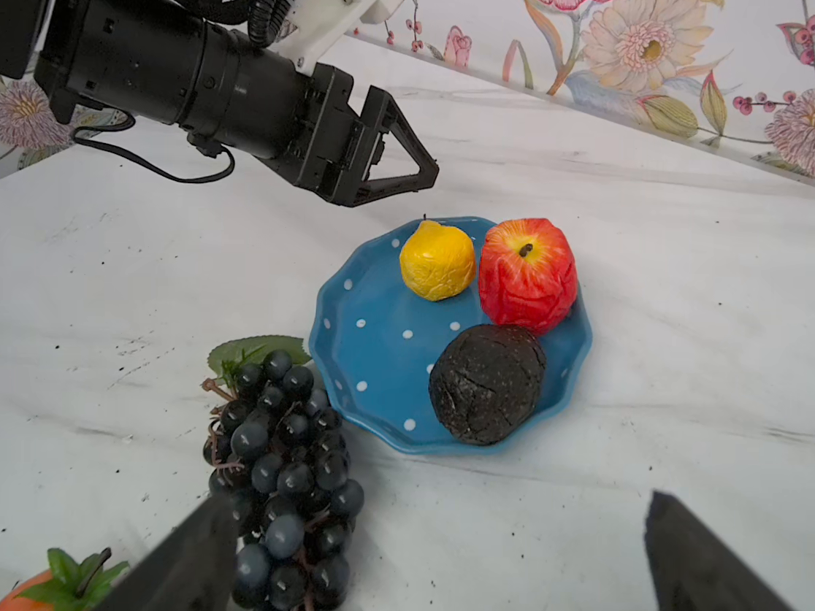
Only counting the approach direction, the small yellow fruit at <437, 254> is forward of the fingertip plane by 256mm.
The TCP must translate sideways to align with the apple at <525, 260>, by 53mm right.
To line the gripper up with the small yellow fruit at <437, 254>, it needs to move 4mm left.
The apple at <525, 260> sits 311mm from the camera.
Seen from the wrist camera, the blue polka-dot fruit bowl at <384, 333> is offset from the fingertips by 43mm left.
The fingertips would come level with the blue polka-dot fruit bowl at <384, 333> after a forward move of 237mm.
